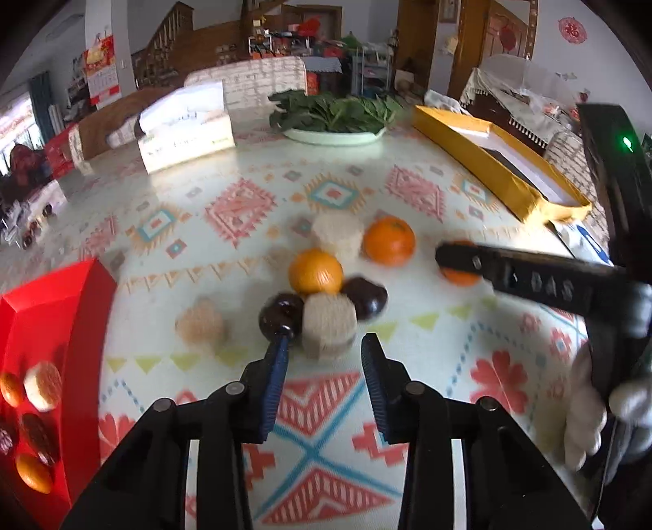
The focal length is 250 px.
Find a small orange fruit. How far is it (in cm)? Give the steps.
Pixel: (316, 271)
Edge pixels: (288, 272), (342, 270)
Size in the image = √((342 - 288)² + (272 - 270)²) = 54 px
Actual size ≈ 3.1 cm
Depth = focal length · actual size / size in the image = 250 · 3.1 / 54 = 14.4 cm
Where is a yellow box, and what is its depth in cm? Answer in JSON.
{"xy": [524, 199], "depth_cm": 21.8}
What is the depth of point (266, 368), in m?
0.089
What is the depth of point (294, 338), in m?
0.132
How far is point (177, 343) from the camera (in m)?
0.139
